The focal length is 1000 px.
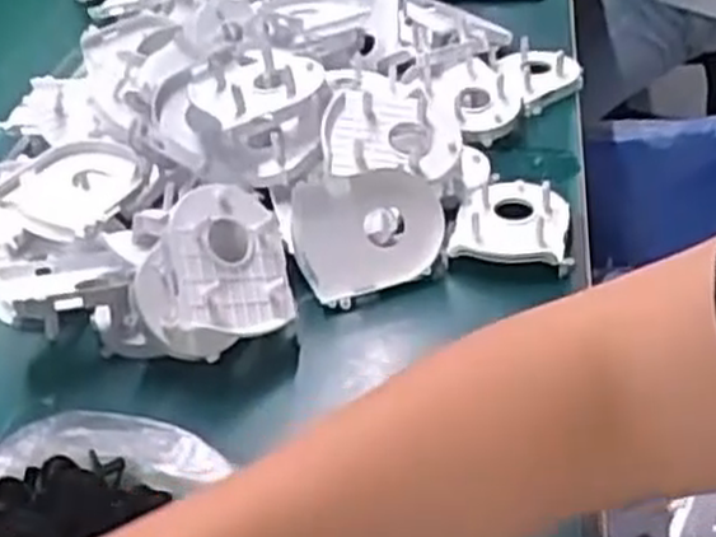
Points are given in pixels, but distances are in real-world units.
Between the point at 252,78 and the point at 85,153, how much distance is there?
11.2 centimetres

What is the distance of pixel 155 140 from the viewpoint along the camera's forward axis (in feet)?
1.921

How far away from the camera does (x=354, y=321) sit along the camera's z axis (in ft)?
1.772

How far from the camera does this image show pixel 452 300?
0.550 m

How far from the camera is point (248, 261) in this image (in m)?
0.513

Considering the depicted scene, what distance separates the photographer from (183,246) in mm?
496

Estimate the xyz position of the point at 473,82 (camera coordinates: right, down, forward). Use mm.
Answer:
(80, -129, 681)

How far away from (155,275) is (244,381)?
0.071 meters

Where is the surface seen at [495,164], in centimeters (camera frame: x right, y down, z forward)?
(8.7, -6.6, 62.7)

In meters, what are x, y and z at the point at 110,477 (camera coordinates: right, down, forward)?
(-0.107, 0.090, 0.434)

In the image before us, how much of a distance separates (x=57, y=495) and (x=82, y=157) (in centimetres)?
24.8

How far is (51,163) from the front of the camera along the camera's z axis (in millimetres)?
603

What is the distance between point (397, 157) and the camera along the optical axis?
0.584 meters

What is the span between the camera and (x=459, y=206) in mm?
601

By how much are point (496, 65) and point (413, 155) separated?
0.170m

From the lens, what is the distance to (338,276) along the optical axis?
0.548 m

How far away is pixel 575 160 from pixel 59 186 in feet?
1.051
